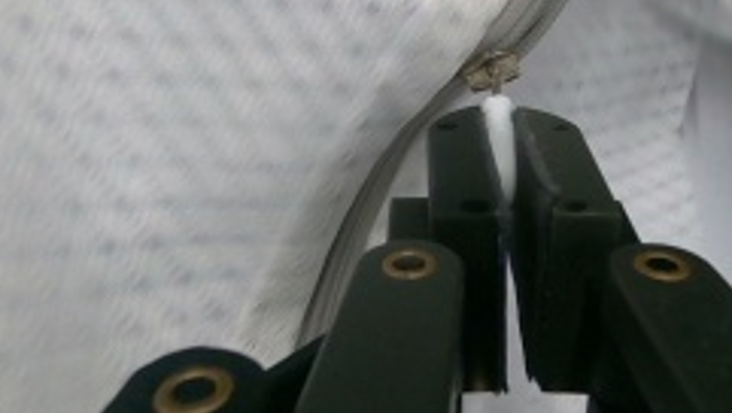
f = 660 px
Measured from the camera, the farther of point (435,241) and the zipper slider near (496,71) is the zipper slider near (496,71).
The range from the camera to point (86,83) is 0.145 m.
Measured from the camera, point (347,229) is 0.142 m away.
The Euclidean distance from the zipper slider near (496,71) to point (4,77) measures 0.100 m.
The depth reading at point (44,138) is 0.142 m.
